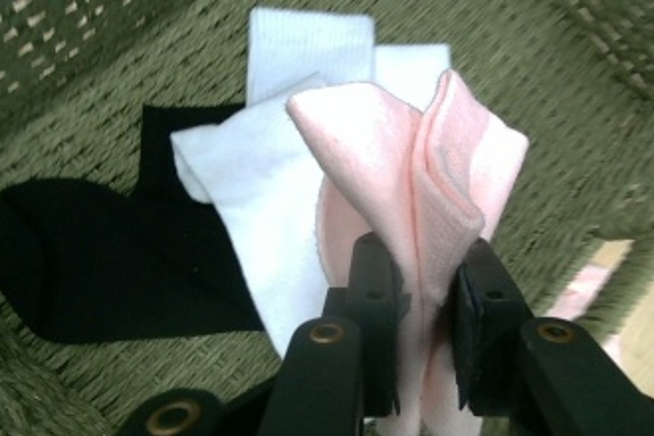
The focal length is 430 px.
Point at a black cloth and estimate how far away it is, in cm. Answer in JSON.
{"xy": [115, 264], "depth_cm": 20.8}
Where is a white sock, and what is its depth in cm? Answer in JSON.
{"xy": [304, 44], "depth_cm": 24.0}
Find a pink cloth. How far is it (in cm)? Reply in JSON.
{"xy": [421, 169], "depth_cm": 9.6}
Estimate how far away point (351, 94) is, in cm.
9.1
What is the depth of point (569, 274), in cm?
20.0
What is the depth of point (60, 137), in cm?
21.8
